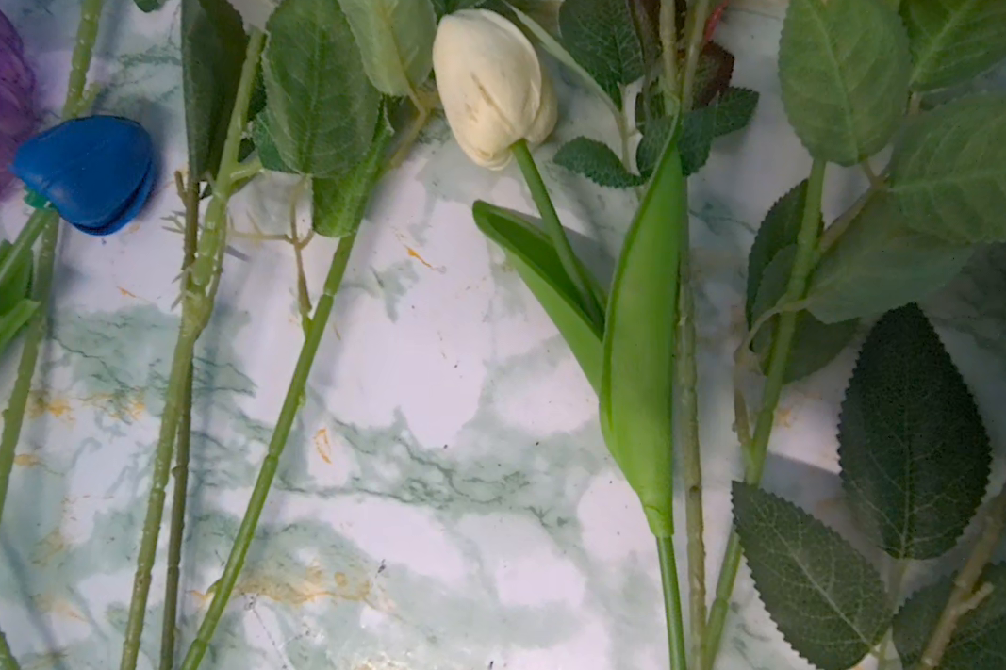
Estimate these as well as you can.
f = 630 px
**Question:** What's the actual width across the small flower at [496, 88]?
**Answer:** 0.033 m

